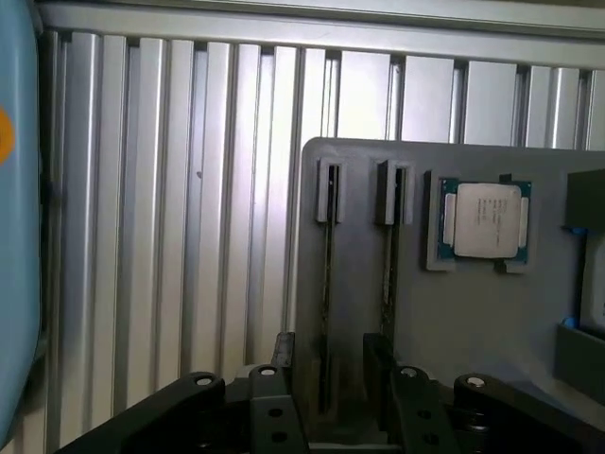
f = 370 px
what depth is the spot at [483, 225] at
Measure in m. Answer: About 0.211m
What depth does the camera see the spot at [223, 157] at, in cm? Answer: About 22.5cm
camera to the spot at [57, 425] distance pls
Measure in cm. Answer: About 22.7cm
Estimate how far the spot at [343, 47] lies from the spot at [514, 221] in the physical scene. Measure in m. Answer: About 0.144m
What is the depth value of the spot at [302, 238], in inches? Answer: About 8.8in
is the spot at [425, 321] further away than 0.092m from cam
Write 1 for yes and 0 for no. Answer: 1
